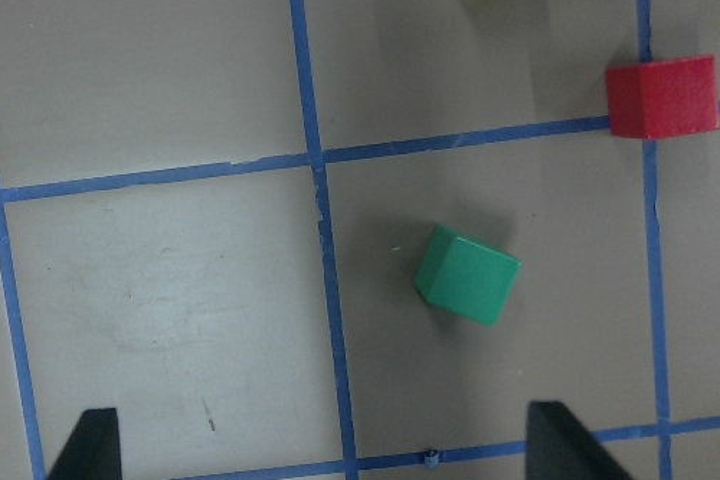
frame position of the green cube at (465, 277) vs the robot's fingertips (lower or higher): Higher.
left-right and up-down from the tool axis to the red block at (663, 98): Right 244 millimetres / up 79 millimetres.
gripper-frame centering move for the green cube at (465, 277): Right 119 millimetres / down 40 millimetres.
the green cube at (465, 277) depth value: 446 millimetres.
